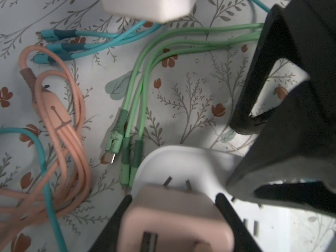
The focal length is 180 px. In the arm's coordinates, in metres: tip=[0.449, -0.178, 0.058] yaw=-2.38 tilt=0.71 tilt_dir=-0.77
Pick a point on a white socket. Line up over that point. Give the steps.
White socket: pixel (180, 164)
Going straight down, the gripper lands at: (171, 205)
Error right in the picture ≈ 0.005 m
Error up in the picture ≈ 0.019 m
Picture right, in the arm's axes = (cos(yaw), sin(yaw)) = (cos(-2.38), sin(-2.38)) = (-0.724, -0.690)
Picture up, in the arm's axes = (-sin(yaw), cos(yaw)) = (0.690, -0.724)
Move = error right × picture right + error up × picture up = 0.005 × (-0.724, -0.690) + 0.019 × (0.690, -0.724) = (0.009, -0.017) m
New position = tip + move = (0.449, -0.178) + (0.009, -0.017) = (0.458, -0.195) m
Distance to move = √(0.009² + (-0.017)²) = 0.019 m
Lined up to begin with (within 0.02 m)? 0.019 < 0.02, so yes
